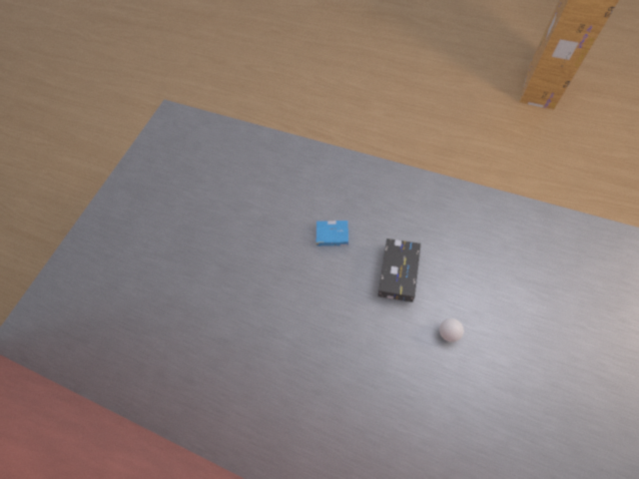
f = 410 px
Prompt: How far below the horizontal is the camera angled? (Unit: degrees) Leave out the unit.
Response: 64

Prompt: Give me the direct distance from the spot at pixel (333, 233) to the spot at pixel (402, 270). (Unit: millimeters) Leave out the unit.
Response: 194

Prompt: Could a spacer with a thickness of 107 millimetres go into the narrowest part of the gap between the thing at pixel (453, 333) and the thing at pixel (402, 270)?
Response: No.

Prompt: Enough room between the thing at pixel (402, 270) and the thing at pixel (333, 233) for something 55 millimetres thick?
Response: Yes.

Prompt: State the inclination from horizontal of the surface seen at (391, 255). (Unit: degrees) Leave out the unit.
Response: 0

